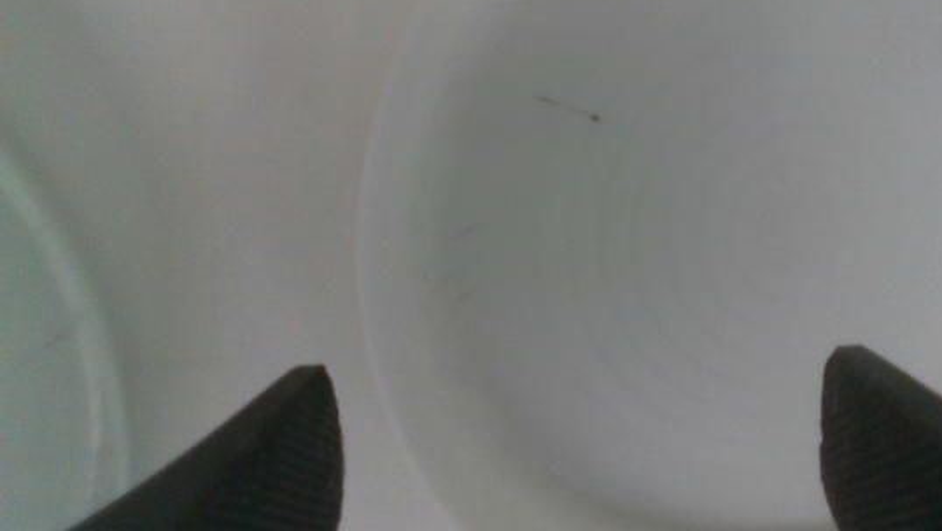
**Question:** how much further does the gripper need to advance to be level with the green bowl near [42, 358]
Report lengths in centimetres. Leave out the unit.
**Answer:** 3.7

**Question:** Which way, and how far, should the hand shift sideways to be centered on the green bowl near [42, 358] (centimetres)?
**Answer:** left: 10.7

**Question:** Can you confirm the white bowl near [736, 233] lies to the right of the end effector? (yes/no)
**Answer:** yes

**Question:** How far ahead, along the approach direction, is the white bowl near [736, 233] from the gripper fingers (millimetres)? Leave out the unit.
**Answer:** 61

